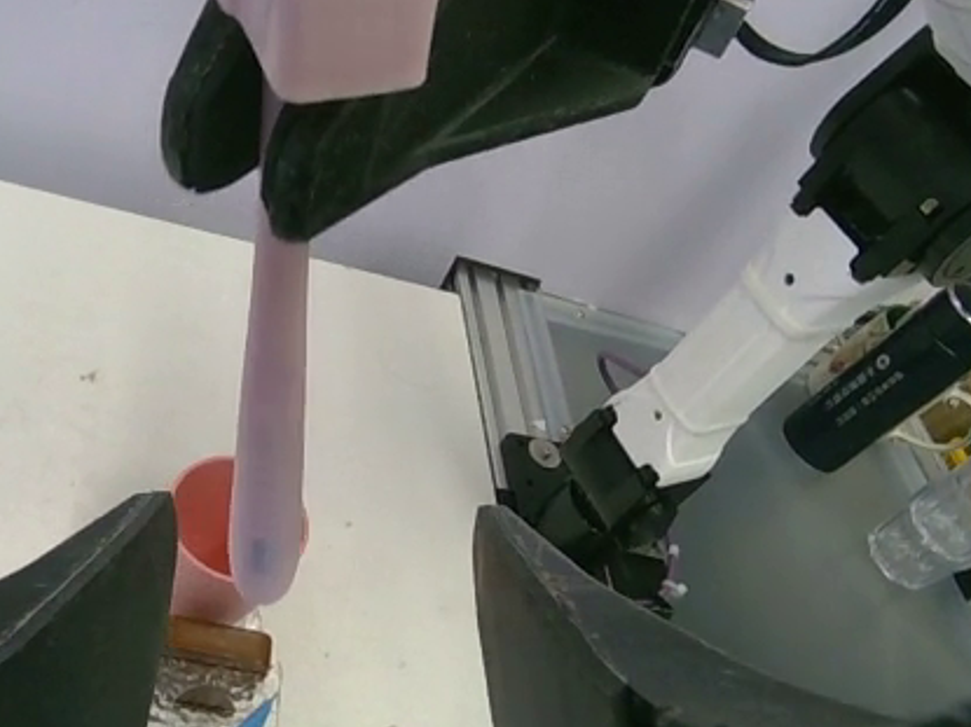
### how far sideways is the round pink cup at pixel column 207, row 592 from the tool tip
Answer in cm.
7.2 centimeters to the left.

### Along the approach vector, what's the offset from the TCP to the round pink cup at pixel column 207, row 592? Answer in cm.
About 15.1 centimeters.

